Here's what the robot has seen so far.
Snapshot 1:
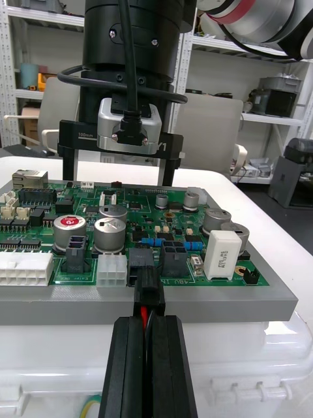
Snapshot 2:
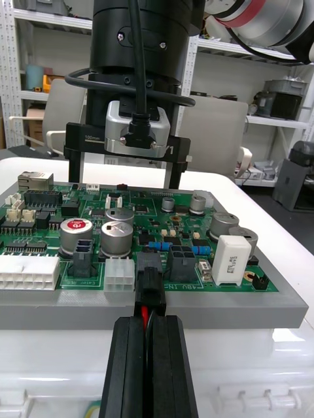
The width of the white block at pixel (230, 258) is 0.016m.
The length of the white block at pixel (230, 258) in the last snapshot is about 0.026m.
